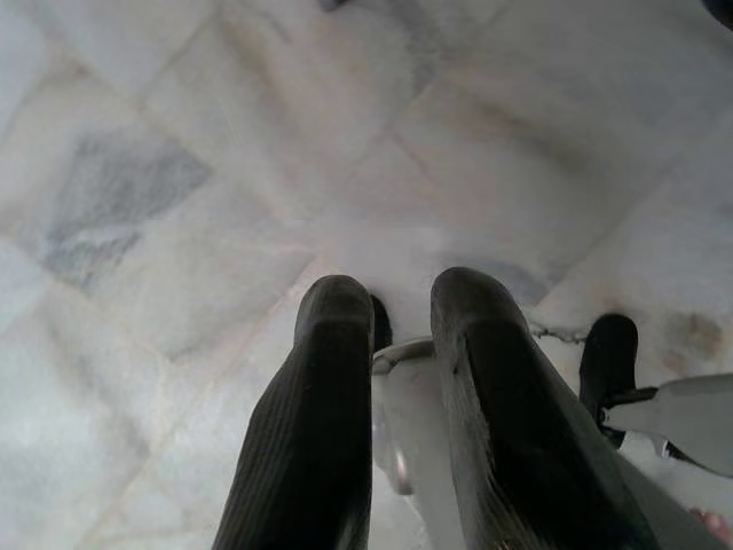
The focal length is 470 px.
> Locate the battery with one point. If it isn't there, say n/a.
n/a
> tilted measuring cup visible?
Nope
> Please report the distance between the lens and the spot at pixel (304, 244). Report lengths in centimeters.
64.3cm
